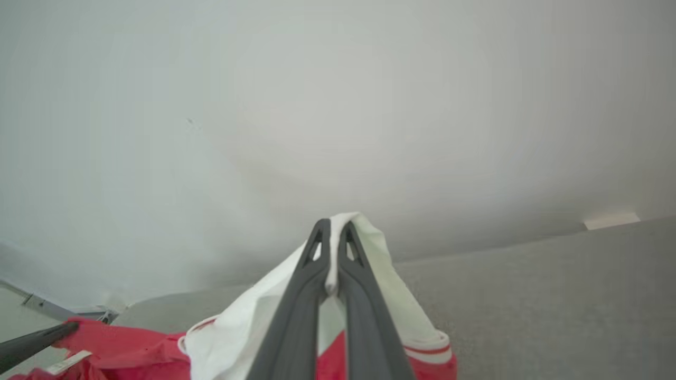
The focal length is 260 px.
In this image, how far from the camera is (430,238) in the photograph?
1.611ft

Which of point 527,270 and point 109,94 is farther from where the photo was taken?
point 109,94

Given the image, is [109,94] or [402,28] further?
[109,94]

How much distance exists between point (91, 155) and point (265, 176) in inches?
13.83

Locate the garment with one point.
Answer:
(237,337)

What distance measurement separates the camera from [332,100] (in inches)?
12.91

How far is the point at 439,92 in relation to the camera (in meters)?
0.301

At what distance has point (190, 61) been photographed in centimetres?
32.1

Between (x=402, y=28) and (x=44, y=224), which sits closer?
(x=402, y=28)

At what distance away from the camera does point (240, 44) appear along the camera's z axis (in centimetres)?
29.8

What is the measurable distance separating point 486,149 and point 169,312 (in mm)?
588

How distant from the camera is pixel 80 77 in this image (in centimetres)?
36.0

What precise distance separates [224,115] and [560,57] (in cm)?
40.9

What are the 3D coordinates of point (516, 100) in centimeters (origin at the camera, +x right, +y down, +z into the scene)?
(20.8, -10.3, 29.3)

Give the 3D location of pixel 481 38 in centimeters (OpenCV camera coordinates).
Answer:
(14.8, -15.3, 25.6)

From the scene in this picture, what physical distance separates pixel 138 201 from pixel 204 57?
407 millimetres

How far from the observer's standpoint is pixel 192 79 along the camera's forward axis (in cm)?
33.8

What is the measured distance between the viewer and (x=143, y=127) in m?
0.410
